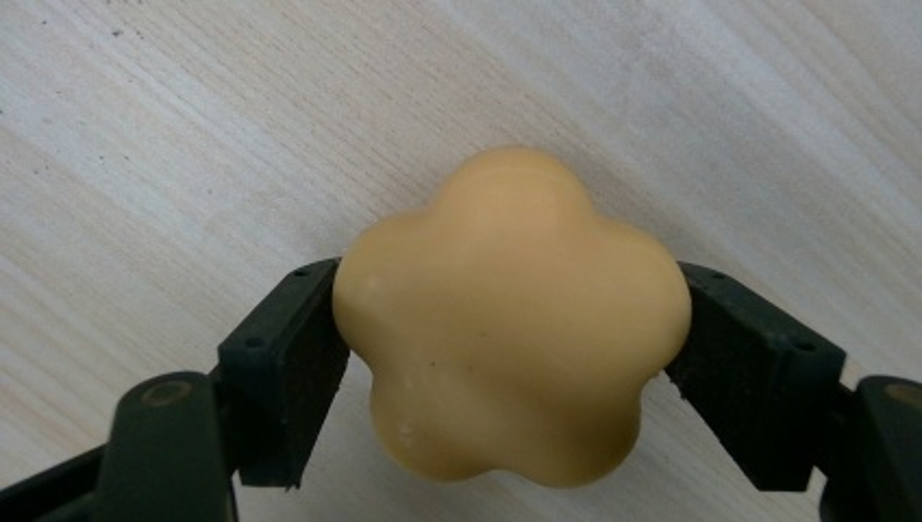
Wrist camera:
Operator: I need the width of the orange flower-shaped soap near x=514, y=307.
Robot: About 5.4 cm.
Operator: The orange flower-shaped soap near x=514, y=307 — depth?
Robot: Approximately 6.8 cm.
